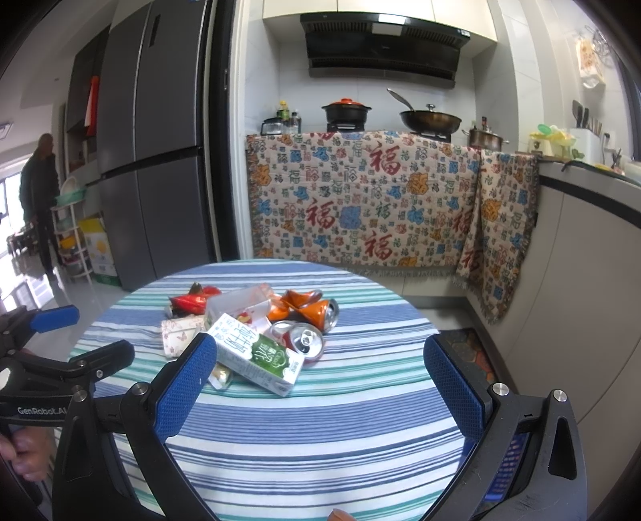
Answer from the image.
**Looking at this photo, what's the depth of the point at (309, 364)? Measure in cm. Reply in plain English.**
The distance from the camera to the point at (309, 364) is 33.1 centimetres.

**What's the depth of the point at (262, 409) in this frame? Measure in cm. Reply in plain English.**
In this image, the depth of the point at (262, 409) is roughly 25.7 centimetres.

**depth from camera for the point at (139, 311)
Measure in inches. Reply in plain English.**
The point at (139, 311) lies at roughly 16.2 inches from the camera.

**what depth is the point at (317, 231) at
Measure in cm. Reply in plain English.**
The point at (317, 231) lies at roughly 103.0 centimetres from the camera.

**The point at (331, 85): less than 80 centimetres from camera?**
No

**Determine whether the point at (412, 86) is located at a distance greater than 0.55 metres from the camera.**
Yes

